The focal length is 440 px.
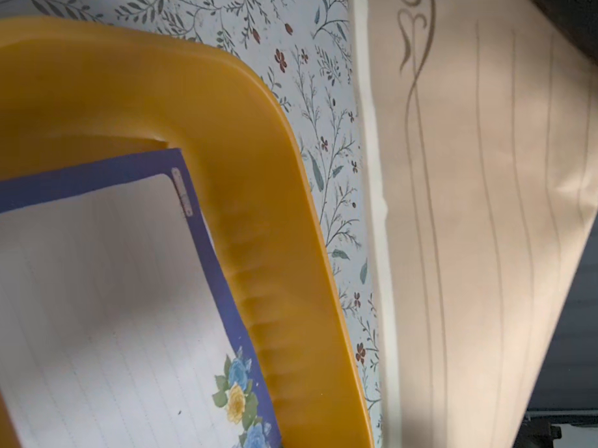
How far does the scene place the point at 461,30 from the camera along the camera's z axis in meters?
0.098

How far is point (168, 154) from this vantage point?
0.712 feet

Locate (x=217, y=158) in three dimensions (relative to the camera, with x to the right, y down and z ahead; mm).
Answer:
(-39, -30, 225)

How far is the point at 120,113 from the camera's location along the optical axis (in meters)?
0.196

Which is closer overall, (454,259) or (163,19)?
(454,259)

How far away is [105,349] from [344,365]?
118 mm

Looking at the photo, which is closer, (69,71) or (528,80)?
(528,80)

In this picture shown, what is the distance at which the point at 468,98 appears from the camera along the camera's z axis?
100mm

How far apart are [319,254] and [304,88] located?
21.0 cm

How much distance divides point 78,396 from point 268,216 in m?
0.106

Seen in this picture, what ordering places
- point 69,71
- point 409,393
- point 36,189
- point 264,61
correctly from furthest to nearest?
point 264,61 > point 36,189 > point 69,71 > point 409,393

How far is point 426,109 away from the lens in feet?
0.319

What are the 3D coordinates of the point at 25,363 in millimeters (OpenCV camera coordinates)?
(-89, 44, 156)

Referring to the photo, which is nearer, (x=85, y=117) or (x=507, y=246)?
(x=507, y=246)

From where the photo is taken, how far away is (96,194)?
188mm

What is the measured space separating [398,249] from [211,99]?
13.0cm

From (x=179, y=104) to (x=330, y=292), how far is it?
0.359 ft

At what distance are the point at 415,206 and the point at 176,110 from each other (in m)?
0.141

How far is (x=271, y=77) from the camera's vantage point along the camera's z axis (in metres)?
0.348

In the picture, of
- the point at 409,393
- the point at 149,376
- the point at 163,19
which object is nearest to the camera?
the point at 409,393

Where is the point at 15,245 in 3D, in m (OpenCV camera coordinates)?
(-0.095, 0.007, 0.162)

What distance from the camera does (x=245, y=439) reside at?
0.764 ft

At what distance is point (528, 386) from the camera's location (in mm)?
106
